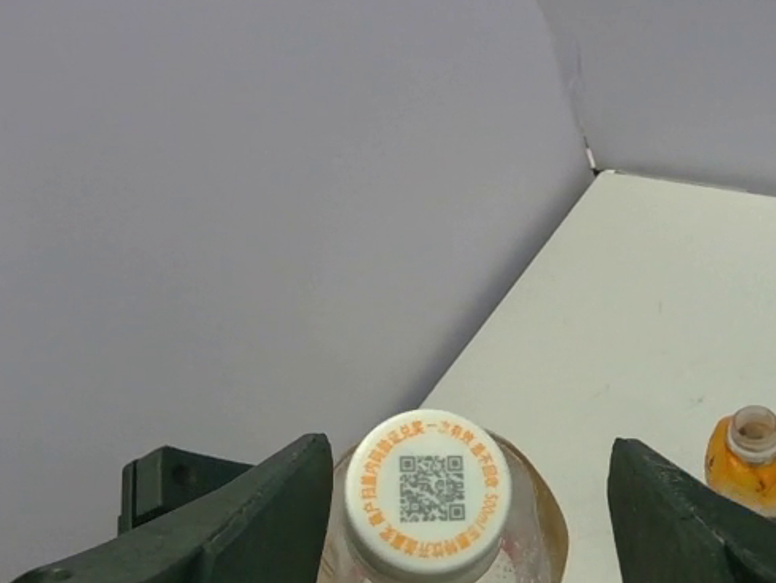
If something is placed just left of the orange bottle @ (756, 464) in the picture, is it on the side of the orange bottle @ (756, 464) that faces the white cap @ (429, 474)?
Answer:
yes
If the white cap @ (429, 474) and the orange bottle @ (756, 464) traded places, would the orange bottle @ (756, 464) then be on the right or left of the white cap @ (429, 474) in the photo?
Answer:
left
When painting this scene from back to front, would the white cap @ (429, 474) be painted before the orange bottle @ (756, 464)?
Answer:
no
